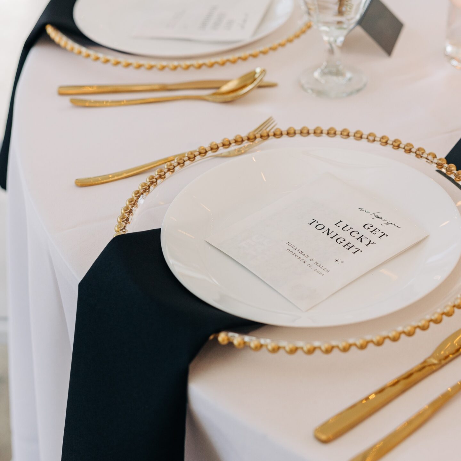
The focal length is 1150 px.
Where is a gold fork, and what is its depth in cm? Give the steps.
Location: (172, 157)
Edges: (77, 185), (275, 125)
Span in the image = sqrt((275 - 77)^2 + (185 - 125)^2) = 207 px
True span: about 20.4 cm
Distance from the camera = focal length * true span / span in the image = 1150 * 20.4 / 207 = 113.3 cm
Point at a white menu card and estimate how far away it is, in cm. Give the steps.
Location: (317, 239)
Edges: (209, 243), (424, 230)
Span in the image = sqrt((424 - 209)^2 + (243 - 230)^2) = 215 px
True span: about 18.7 cm
Distance from the camera = focal length * true span / span in the image = 1150 * 18.7 / 215 = 100.0 cm
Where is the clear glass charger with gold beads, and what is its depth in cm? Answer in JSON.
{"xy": [375, 327], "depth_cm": 94.0}
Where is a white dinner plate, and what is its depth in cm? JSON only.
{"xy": [274, 184], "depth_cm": 107.7}
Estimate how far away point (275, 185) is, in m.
1.076
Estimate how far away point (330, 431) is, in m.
0.870
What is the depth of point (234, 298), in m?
0.939
